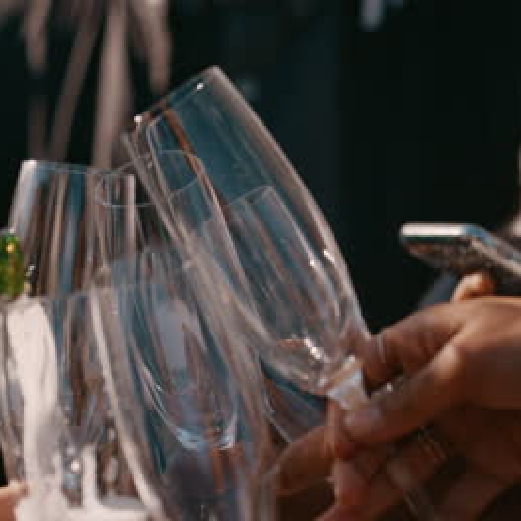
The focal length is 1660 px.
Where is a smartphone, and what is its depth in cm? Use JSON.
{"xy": [486, 257], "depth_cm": 71.6}
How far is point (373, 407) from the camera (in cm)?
67.5
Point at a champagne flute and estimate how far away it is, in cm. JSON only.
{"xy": [46, 275], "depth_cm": 73.7}
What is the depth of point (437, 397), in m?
0.668
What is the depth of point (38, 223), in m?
0.746
